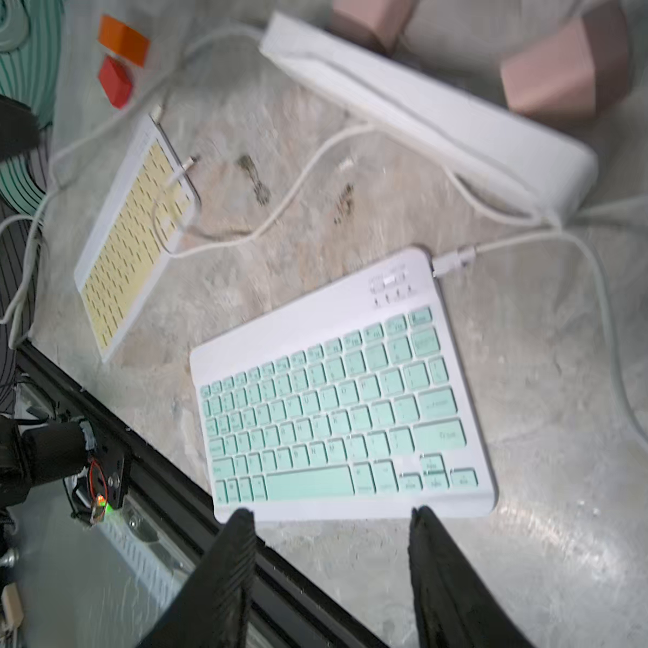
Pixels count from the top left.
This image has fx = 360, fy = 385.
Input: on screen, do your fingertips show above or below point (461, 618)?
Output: Above
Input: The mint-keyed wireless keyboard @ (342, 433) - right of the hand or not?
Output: Yes
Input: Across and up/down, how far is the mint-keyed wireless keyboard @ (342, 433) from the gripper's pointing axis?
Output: Right: 0.4in, then down: 3.6in
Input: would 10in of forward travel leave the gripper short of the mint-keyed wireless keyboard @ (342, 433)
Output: No
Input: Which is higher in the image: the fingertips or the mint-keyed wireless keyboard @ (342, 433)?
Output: The mint-keyed wireless keyboard @ (342, 433)
